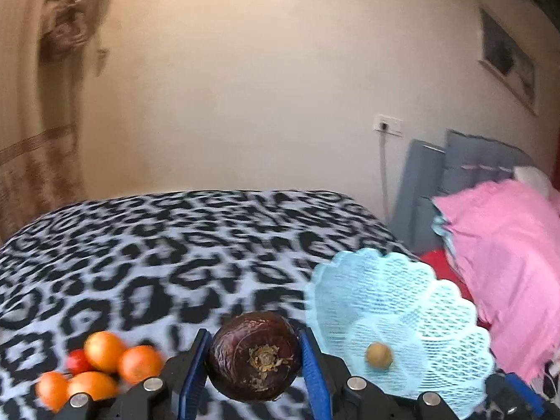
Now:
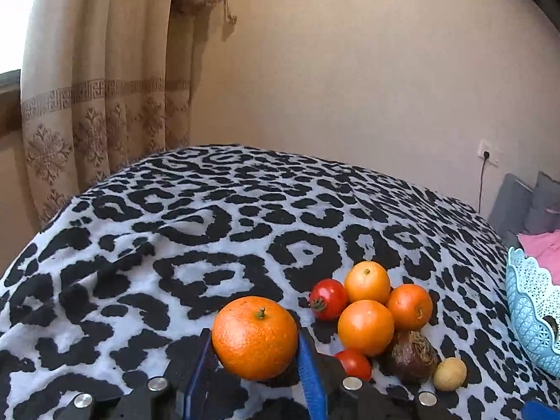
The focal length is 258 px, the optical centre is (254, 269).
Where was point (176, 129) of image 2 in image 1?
[67, 174]
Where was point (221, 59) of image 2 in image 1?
[97, 95]
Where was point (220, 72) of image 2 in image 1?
[98, 108]
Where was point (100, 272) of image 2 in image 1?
out of view
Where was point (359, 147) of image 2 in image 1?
[241, 151]
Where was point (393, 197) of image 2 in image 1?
[217, 220]
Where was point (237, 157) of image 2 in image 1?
[75, 220]
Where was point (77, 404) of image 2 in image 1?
on the gripper
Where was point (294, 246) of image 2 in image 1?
[76, 317]
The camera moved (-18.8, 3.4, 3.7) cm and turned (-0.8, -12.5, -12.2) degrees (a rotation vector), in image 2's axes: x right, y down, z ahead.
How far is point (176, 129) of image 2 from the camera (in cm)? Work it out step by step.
Match in image 1: (67, 174)
Lens distortion: too large to triangulate
Estimated depth ≈ 103.4 cm
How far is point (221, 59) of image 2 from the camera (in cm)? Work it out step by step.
Match in image 1: (97, 95)
Lens distortion: too large to triangulate
Estimated depth ≈ 86.6 cm
